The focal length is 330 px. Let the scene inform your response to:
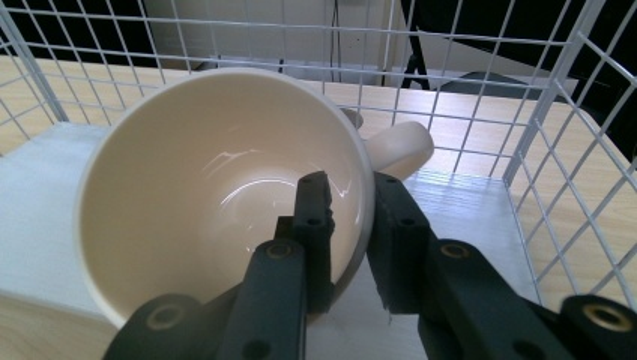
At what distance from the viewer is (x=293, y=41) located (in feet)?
6.422

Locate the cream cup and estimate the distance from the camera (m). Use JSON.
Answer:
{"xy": [218, 186], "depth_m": 0.175}

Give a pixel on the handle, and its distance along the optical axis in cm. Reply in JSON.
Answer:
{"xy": [403, 147], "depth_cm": 18.1}

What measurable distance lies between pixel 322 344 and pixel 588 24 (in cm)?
20.6

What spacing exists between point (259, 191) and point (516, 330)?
0.470 feet

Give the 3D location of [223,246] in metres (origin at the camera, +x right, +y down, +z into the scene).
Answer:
(-0.049, 0.035, 0.170)

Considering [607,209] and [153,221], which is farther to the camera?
[607,209]

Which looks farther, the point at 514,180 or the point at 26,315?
the point at 514,180

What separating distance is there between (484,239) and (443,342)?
14.8 centimetres

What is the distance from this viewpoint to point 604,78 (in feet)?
1.915

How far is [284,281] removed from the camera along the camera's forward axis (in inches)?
2.43

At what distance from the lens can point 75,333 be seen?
17.1cm

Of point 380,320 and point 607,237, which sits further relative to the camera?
point 607,237

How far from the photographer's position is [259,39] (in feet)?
6.683

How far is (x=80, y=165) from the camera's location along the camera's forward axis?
25.7 cm

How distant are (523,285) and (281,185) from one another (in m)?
0.138

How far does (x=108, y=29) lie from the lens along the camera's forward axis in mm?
1196

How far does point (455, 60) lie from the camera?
164.3cm

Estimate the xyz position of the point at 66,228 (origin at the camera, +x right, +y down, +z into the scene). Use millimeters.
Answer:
(-160, 31, 206)
